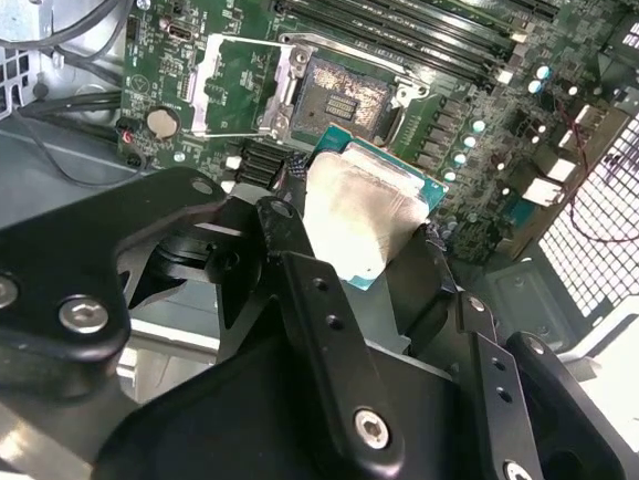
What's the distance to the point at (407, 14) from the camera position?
About 10.2 in from the camera.
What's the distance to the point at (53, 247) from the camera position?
About 2.7 in from the camera.
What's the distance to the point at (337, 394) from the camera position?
About 2.5 in from the camera.
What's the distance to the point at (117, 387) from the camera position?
About 2.5 in from the camera.
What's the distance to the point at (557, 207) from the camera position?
About 11.8 in from the camera.
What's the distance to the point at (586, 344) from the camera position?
About 9.3 in from the camera.
